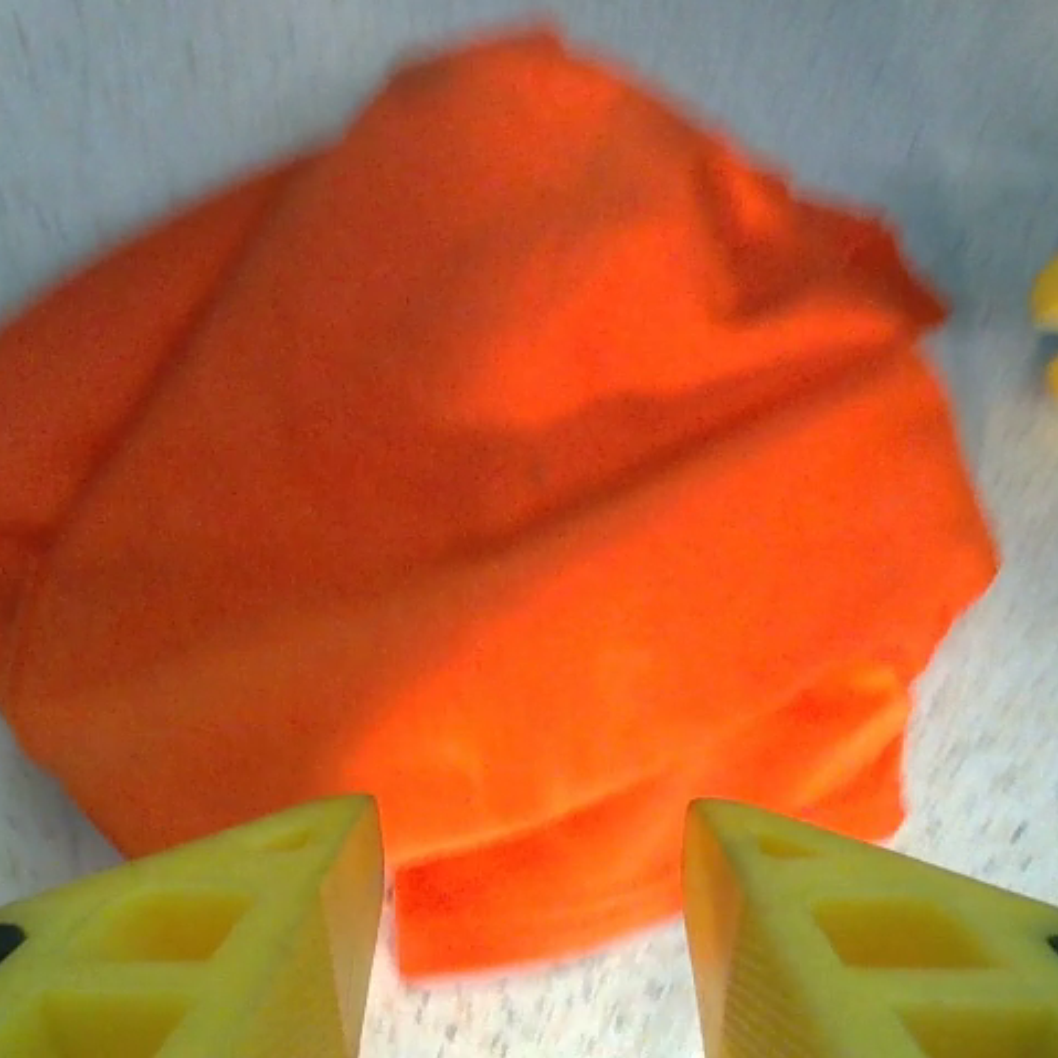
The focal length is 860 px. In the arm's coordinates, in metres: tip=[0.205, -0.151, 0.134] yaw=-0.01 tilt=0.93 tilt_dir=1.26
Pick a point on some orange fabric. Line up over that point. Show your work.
Orange fabric: pixel (491, 473)
Going straight down, the gripper lands at: (336, 868)
Offset right in the picture ~ 0.021 m
Offset up in the picture ~ 0.085 m
Picture right, in the arm's axes = (cos(yaw), sin(yaw)) = (cos(-0.01), sin(-0.01)) = (1.000, -0.010)
Picture up, in the arm's axes = (-sin(yaw), cos(yaw)) = (0.010, 1.000)
Move = offset right * picture right + offset up * picture up = 0.021 * (1.000, -0.010) + 0.085 * (0.010, 1.000) = (0.022, 0.085) m
Goal = tip + move = (0.205, -0.151) + (0.022, 0.085) = (0.227, -0.066) m
Length of the move = sqrt(0.022**2 + 0.085**2) = 0.088 m
Already lined up (within 0.02 m)? 0.088 >= 0.02, so no
